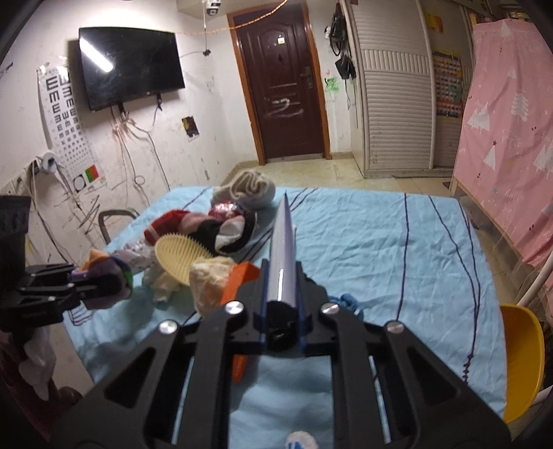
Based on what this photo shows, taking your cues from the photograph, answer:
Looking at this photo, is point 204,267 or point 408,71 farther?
point 408,71

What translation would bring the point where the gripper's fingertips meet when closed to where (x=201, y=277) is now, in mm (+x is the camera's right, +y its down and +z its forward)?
(-67, 14, 36)

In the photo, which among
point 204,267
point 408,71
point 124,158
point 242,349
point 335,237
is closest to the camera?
point 242,349

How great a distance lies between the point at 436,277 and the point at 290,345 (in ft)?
0.507

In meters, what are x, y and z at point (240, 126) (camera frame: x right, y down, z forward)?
(-0.486, -1.126, 2.426)

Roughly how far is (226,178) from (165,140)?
3.517 feet

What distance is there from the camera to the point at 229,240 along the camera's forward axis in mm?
226

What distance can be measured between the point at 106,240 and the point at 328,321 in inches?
32.64

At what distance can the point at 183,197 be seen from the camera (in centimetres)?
41.4

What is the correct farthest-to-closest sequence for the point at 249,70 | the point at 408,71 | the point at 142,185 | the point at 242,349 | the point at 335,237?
1. the point at 249,70
2. the point at 408,71
3. the point at 142,185
4. the point at 335,237
5. the point at 242,349

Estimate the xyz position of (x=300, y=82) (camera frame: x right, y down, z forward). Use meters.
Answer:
(0.227, -1.540, 2.060)

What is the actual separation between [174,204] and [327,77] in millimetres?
2292

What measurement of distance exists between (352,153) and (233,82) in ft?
5.477

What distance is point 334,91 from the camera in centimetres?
202.8

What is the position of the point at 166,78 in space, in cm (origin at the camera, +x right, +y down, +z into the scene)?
(-84.8, -104.0, 116.7)

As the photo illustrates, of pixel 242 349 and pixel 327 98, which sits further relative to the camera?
pixel 327 98

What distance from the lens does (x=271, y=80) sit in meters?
2.092

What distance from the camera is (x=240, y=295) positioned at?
0.299 ft

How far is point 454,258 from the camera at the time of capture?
0.567ft

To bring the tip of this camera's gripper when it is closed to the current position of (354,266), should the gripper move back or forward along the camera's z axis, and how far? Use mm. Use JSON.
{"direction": "forward", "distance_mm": 74}

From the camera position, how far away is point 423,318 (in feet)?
0.446

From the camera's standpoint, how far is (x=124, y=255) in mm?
175

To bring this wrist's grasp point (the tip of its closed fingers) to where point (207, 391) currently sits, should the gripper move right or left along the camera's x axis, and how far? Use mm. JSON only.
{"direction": "left", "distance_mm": 21}

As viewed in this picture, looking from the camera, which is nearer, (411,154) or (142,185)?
(142,185)

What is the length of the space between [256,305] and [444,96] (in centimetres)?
233.2

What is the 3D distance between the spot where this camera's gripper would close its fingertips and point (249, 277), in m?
0.036

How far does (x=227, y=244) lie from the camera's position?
0.229 meters
